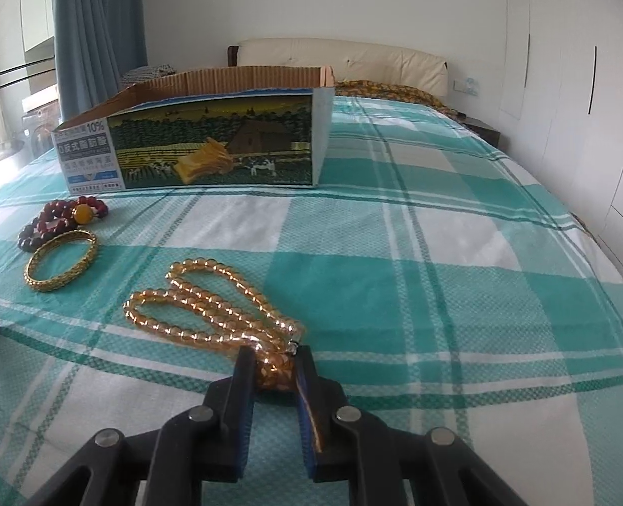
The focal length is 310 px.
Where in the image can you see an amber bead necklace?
(209, 307)

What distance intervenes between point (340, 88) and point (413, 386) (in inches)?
89.00

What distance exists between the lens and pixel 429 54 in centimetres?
201.0

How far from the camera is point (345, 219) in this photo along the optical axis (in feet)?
0.738

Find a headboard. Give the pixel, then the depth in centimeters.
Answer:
(344,62), 201.9 centimeters

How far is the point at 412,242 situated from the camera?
0.672ft

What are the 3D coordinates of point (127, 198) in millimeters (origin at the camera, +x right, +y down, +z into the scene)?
(-173, -55, 252)

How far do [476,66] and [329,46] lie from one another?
1336 millimetres

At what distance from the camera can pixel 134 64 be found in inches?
78.82

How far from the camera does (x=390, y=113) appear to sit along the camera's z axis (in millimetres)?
566

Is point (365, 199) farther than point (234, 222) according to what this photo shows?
Yes

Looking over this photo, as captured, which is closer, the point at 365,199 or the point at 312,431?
the point at 312,431

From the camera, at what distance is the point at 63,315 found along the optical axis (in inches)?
5.30

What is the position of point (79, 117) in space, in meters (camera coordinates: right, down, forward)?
(-0.274, -0.174, 0.269)

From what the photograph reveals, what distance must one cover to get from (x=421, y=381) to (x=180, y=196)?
234 mm

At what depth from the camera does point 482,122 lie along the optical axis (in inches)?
91.37

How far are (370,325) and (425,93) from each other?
2478 millimetres

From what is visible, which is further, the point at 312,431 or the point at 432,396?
the point at 432,396

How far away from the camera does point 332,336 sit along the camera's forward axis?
0.456 feet
